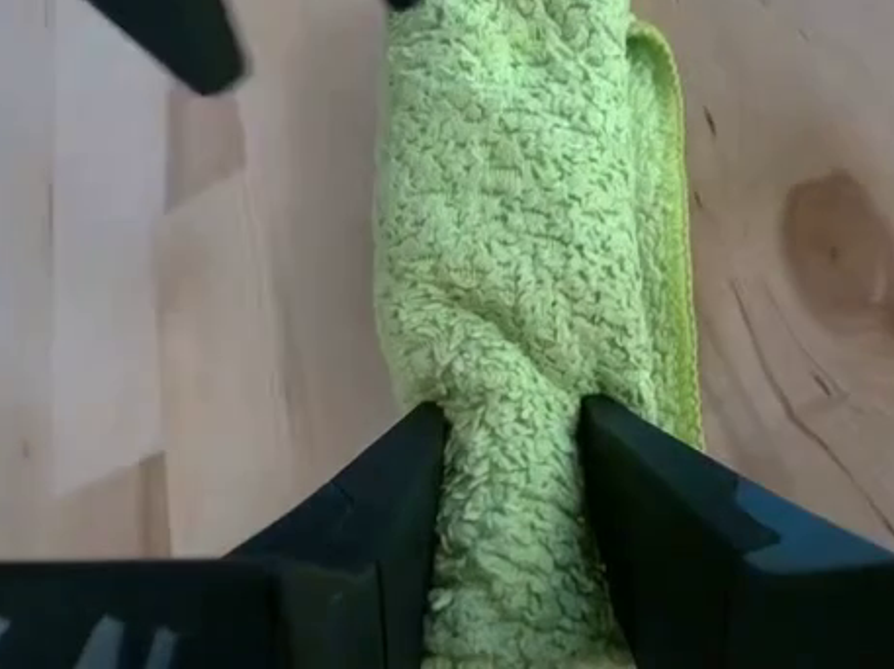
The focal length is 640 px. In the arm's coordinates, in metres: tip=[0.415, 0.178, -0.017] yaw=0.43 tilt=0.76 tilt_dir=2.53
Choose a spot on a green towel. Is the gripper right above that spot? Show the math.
Green towel: at (536, 317)
Going straight down, the gripper lands at: (522, 426)
Error right in the image ≈ 0.007 m
Error up in the image ≈ 0.015 m
Image right, in the arm's axes = (cos(yaw), sin(yaw)) = (cos(0.43), sin(0.43)) = (0.909, 0.417)
Image up, in the arm's axes = (-sin(yaw), cos(yaw)) = (-0.417, 0.909)
Move = error right · image right + error up · image up = 0.007 · (0.909, 0.417) + 0.015 · (-0.417, 0.909) = (0.000, 0.017) m
New position = tip + move = (0.415, 0.178) + (0.000, 0.017) = (0.415, 0.195) m
Distance to move = √(0.000² + 0.017²) = 0.017 m
Lined up (within 0.02 m)? 0.017 < 0.02, so yes
